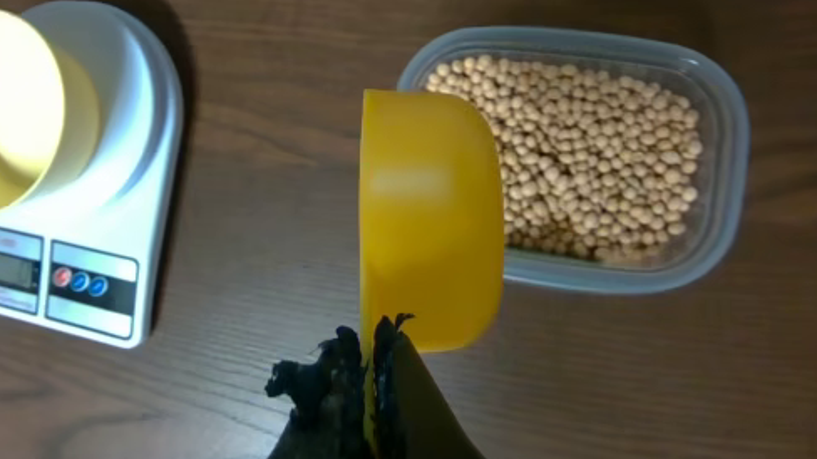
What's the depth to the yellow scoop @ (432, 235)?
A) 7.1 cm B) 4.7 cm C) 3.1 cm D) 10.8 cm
D
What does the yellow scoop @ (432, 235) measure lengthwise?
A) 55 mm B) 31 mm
A
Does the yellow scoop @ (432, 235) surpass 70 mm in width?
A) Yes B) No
B
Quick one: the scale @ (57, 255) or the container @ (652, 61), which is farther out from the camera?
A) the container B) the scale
B
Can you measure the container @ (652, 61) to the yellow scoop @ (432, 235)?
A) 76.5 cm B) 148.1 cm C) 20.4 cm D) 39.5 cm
C
